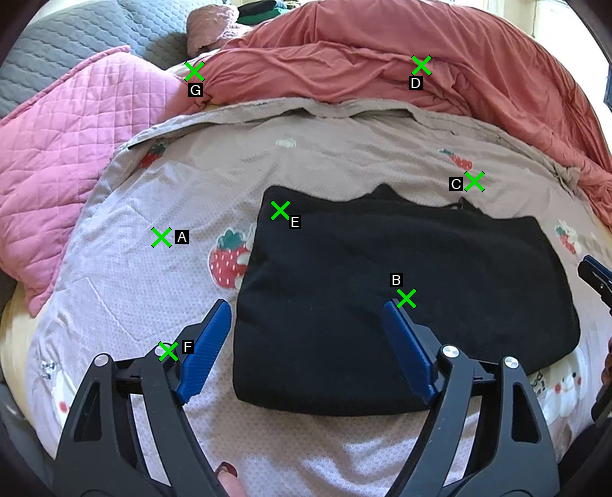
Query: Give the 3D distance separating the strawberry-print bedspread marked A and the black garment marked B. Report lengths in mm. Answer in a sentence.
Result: The distance of the strawberry-print bedspread marked A from the black garment marked B is about 277 millimeters.
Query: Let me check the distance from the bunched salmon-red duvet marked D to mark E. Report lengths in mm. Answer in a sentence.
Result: Mark E lies at a distance from the bunched salmon-red duvet marked D of about 495 millimeters.
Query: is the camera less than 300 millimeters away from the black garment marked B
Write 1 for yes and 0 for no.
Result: 1
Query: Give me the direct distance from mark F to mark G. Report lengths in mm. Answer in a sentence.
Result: Mark F and mark G sit about 713 millimeters from each other.
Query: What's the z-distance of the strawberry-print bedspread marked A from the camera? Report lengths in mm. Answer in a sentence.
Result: In camera coordinates, the strawberry-print bedspread marked A has a depth of 253 millimeters.
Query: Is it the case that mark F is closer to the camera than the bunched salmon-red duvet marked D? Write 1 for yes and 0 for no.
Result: 1
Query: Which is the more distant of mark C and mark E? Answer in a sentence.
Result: Out of mark C and mark E, the one further from the camera is mark C.
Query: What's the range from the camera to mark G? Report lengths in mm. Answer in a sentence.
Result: Seen from the camera, mark G lies at a depth of 474 millimeters.
